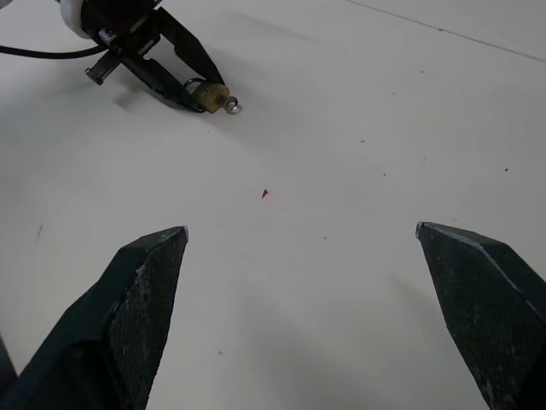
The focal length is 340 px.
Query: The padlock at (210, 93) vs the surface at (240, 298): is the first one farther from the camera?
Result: yes
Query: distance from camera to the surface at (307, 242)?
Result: Approximately 18.4cm.
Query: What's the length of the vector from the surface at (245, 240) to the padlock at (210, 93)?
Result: Roughly 13.2cm.
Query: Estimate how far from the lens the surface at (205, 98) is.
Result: Roughly 26.1cm.
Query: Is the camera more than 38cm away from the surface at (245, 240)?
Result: no
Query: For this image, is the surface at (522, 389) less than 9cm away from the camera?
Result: yes
